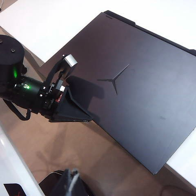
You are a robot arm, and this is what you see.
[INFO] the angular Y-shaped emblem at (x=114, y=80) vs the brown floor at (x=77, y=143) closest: the angular Y-shaped emblem
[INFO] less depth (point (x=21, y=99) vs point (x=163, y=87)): point (x=21, y=99)
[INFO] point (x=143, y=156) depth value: 12.9 in
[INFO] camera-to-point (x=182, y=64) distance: 15.5 in
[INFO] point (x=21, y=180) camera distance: 14.1 in
